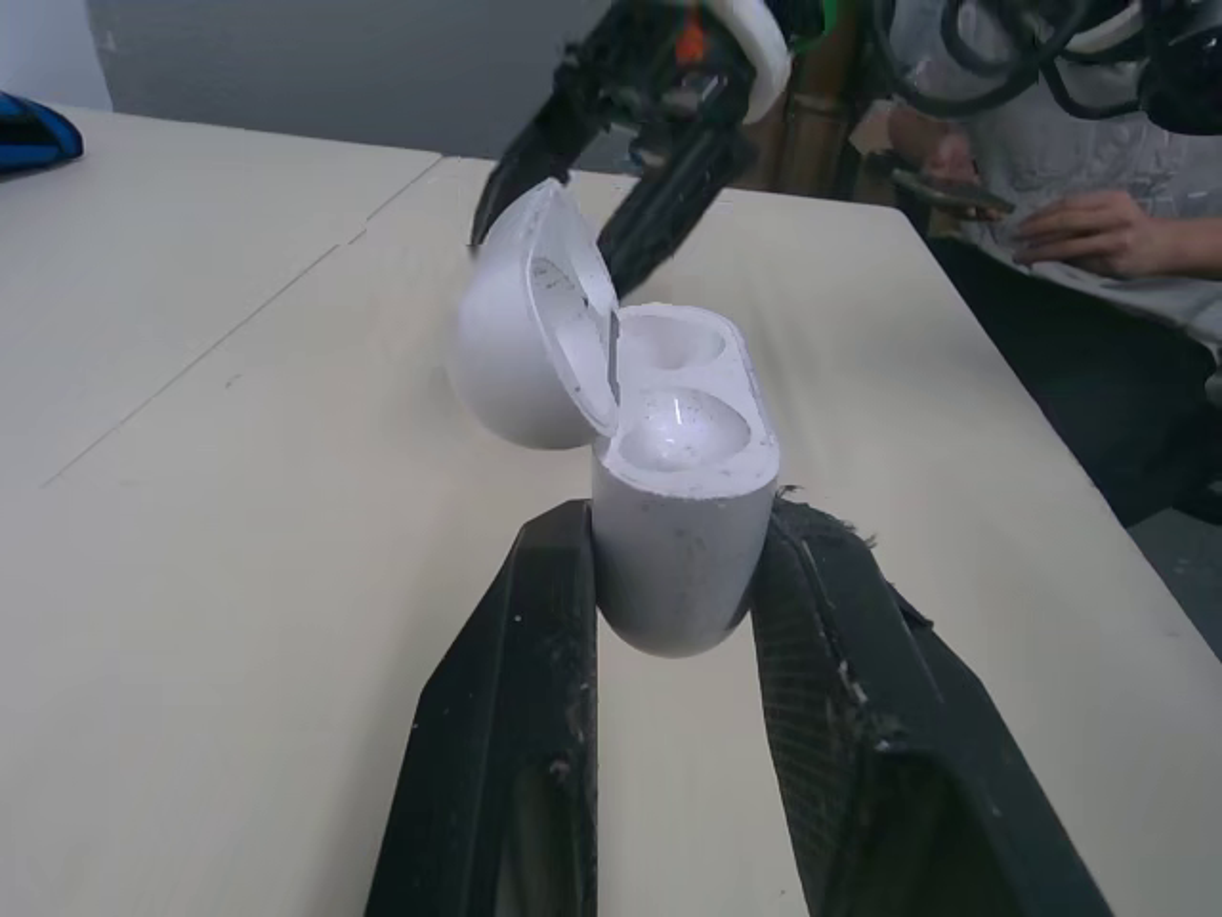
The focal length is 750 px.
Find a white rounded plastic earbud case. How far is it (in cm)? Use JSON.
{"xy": [558, 367], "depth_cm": 8.0}
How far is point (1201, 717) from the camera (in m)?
0.22
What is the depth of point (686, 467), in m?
0.08
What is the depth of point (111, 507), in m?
0.25
